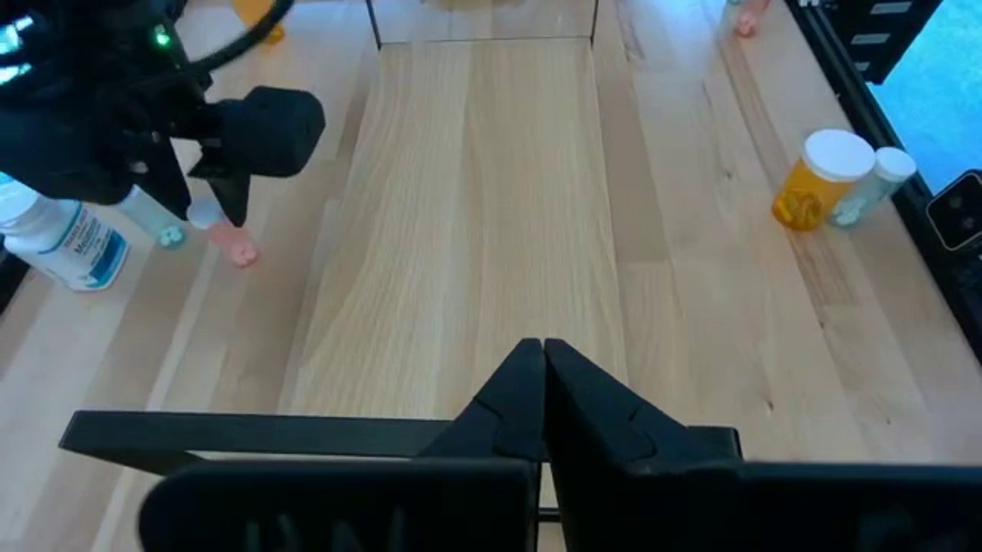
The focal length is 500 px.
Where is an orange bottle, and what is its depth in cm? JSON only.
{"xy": [837, 161], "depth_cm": 33.9}
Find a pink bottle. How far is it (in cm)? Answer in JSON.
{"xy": [206, 216], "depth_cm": 35.3}
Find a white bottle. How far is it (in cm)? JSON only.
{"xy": [59, 238], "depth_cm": 35.2}
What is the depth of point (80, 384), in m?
0.353
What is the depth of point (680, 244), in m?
0.389
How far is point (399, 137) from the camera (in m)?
0.401
